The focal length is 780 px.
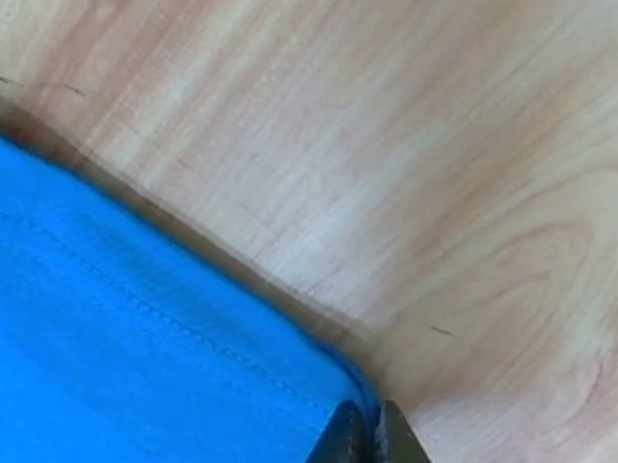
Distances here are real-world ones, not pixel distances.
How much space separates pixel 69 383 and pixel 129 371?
0.050 feet

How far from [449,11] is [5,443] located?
0.136 metres

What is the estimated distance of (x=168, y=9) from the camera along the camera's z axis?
0.128m

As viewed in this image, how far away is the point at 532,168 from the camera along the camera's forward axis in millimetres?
123

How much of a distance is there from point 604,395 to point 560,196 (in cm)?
3.9

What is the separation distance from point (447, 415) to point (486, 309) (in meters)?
0.025

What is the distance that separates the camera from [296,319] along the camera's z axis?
5.72 inches

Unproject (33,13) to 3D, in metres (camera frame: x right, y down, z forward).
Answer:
(-0.044, -0.035, 0.134)

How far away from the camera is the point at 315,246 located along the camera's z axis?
0.453 feet

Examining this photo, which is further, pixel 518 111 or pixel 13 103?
pixel 13 103

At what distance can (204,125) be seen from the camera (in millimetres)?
134

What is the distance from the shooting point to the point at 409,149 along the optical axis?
12.7 cm

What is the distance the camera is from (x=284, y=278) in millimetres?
142

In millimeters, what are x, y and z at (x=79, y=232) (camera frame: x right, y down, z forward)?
(-42, 1, 147)

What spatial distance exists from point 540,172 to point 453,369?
0.040m

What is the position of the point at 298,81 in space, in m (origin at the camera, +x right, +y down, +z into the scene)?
(-0.001, -0.023, 0.127)

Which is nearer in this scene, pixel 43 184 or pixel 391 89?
pixel 391 89

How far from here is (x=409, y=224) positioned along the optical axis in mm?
132

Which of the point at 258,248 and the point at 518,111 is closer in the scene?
the point at 518,111

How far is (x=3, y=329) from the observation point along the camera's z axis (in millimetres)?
163

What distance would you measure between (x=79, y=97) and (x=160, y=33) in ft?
0.063
